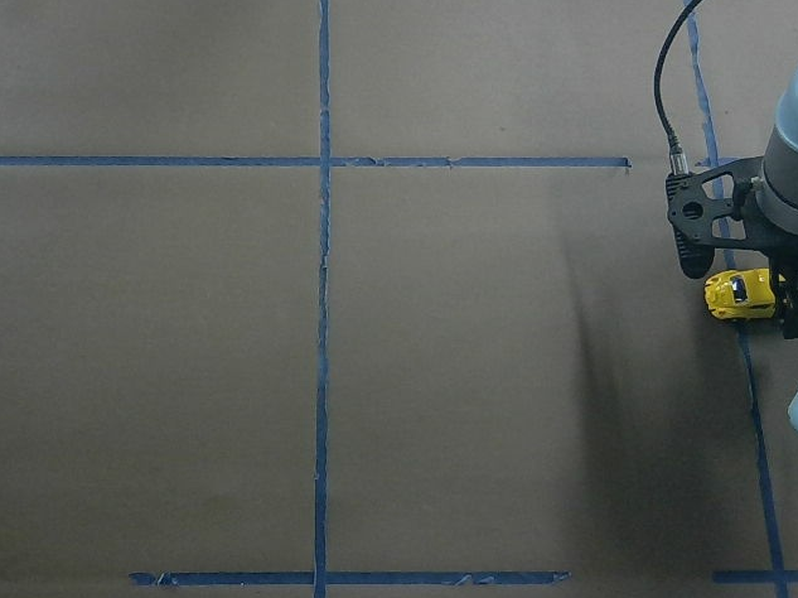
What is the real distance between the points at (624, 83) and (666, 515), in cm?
44.1
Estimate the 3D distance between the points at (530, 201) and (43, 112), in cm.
51.0
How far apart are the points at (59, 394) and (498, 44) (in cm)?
57.3
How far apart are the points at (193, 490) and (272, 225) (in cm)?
26.4
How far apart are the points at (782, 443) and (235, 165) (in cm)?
58.0
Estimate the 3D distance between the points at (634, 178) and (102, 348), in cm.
55.1
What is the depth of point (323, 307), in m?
0.844
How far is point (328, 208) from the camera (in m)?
0.882
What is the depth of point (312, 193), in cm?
88.5
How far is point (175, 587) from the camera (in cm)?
75.6
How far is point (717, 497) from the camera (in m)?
0.784
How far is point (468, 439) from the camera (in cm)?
80.1
